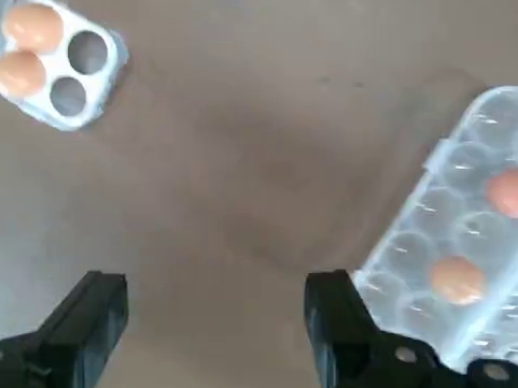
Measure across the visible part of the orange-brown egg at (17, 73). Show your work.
Real size ≈ 4.2 cm
Endpoints: (3, 55), (33, 93)
Size in pixels = √((33 - 3)² + (93 - 55)²) = 48 px
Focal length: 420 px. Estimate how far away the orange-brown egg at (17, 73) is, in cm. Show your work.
Distance from the camera = focal length · real size / size in pixels = 420 · 4.2 / 48 = 36.8 cm
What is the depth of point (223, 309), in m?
0.45
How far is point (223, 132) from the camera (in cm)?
40.6
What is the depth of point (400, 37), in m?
0.37
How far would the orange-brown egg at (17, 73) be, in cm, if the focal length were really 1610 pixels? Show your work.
Distance from the camera = focal length · real size / size in pixels = 1610 · 4.2 / 48 = 140.9 cm
